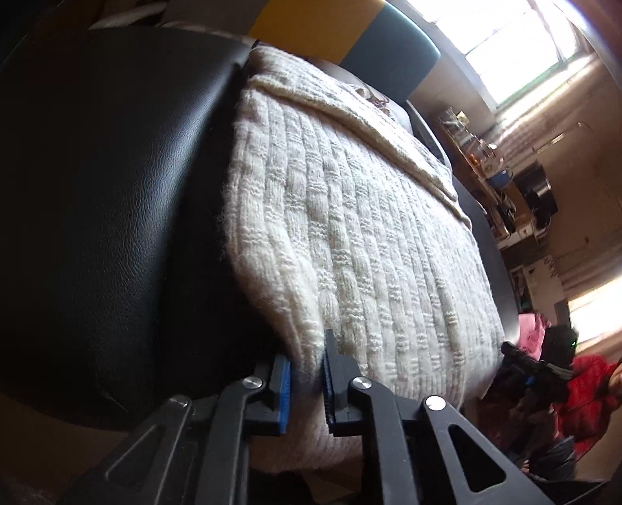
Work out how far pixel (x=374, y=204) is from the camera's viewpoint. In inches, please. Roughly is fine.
9 in

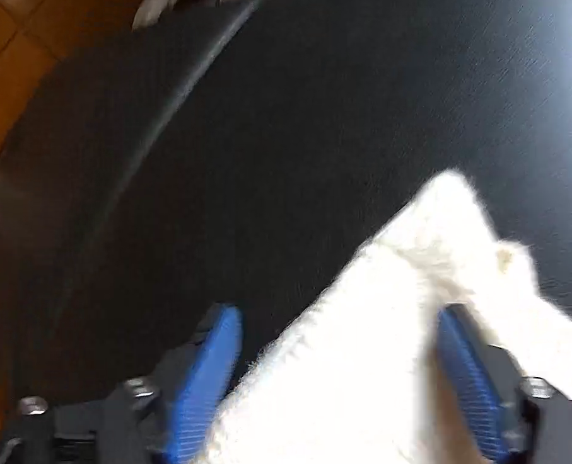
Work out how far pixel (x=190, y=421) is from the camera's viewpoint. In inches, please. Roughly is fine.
3 in

